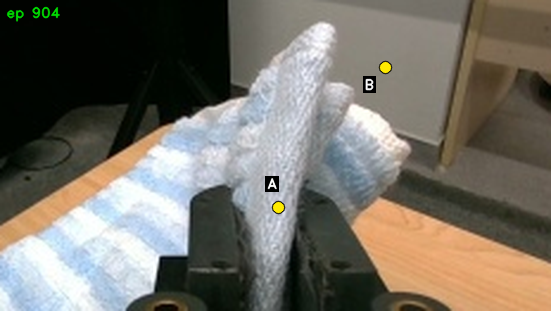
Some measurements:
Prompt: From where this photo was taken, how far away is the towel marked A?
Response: Approx. 0.3 ft

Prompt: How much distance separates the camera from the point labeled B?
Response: Approx. 4.7 ft

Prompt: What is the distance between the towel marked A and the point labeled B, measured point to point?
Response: Approx. 4.6 ft

